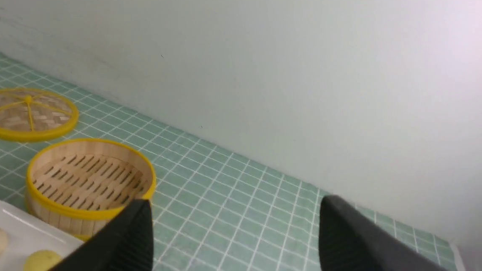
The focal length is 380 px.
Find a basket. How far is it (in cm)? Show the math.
Position in the image: (88, 174)
Endpoints: (32, 214), (135, 150)
Size in pixels = sqrt((135 - 32)**2 + (214 - 150)**2) = 121 px
Actual size ~ 23.3 cm
Depth = focal length * actual size / size in pixels = 380 * 23.3 / 121 = 73.2 cm
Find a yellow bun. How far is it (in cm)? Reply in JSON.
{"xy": [49, 257], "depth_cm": 54.5}
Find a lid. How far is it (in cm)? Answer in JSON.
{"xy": [25, 115], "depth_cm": 86.7}
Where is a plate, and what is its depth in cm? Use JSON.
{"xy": [32, 235], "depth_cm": 61.3}
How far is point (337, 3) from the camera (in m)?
0.79
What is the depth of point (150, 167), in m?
0.76
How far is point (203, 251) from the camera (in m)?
0.69
